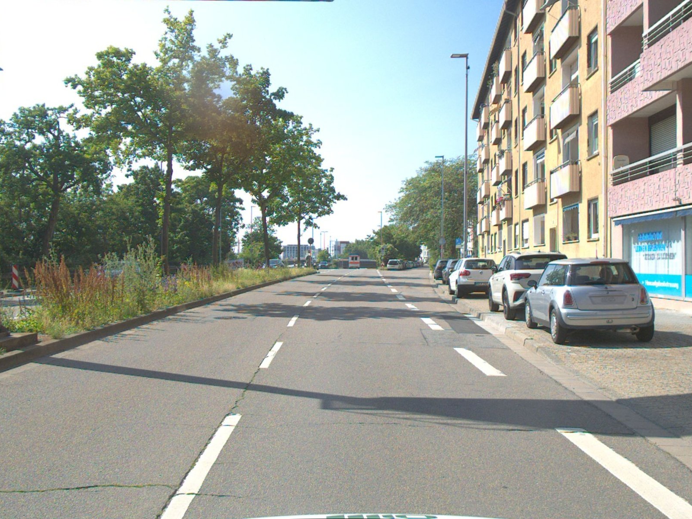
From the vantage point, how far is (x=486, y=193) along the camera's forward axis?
5636cm

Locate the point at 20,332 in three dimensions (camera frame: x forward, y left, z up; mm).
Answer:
(12463, 5814, -1237)

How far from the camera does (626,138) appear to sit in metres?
22.2

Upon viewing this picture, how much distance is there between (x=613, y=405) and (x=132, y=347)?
7.59m

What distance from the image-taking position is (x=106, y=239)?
59.7m

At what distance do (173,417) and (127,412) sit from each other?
47cm

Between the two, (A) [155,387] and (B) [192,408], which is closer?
(B) [192,408]

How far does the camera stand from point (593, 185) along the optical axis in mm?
24472

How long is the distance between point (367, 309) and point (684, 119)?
32.2 ft

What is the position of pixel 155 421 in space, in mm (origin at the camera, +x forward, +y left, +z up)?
(6547, 1781, -1446)

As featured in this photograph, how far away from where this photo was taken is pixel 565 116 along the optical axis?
2653 cm

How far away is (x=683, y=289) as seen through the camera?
1757cm

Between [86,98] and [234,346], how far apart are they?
1471 cm

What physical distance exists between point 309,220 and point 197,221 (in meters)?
19.8

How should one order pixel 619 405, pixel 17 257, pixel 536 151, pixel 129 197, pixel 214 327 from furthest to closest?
pixel 129 197, pixel 17 257, pixel 536 151, pixel 214 327, pixel 619 405

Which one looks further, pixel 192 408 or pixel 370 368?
pixel 370 368

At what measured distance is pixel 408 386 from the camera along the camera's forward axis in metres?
8.58

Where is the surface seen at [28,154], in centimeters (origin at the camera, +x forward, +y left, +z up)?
(4026, 1834, 576)

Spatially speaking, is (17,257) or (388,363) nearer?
(388,363)

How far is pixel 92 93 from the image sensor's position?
22.4 meters

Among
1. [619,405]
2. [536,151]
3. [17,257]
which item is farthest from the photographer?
[17,257]

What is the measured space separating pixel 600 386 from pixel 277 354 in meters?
4.95

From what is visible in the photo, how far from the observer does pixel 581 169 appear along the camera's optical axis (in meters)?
25.9
